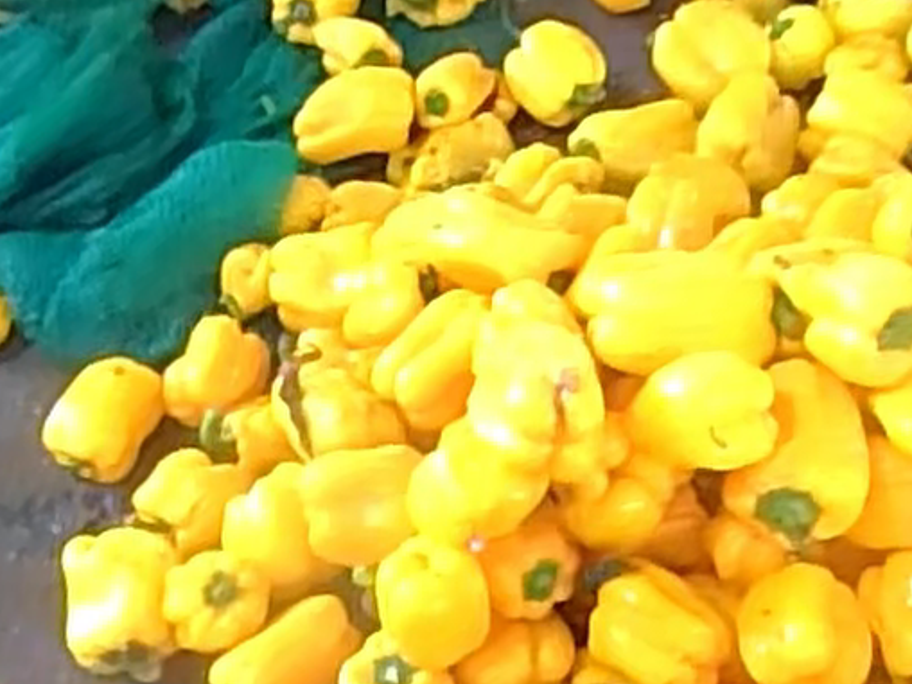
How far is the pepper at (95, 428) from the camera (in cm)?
96.9
